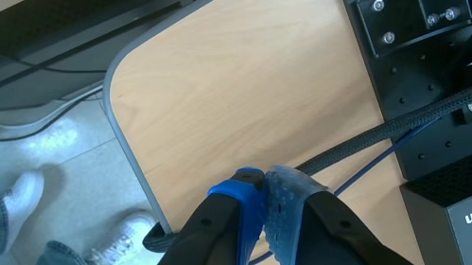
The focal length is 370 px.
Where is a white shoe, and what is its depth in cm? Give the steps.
Pixel: (21, 200)
Edge pixels: (3, 199), (29, 215)
Span in pixels = sqrt((29 - 3)^2 + (215 - 199)^2) = 31 px
Real span ≈ 7.3 cm
Distance = focal length * real span / span in pixels = 370 * 7.3 / 31 = 87.1 cm
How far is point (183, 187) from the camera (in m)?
0.363
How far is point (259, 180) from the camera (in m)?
0.122
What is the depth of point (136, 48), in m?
0.334
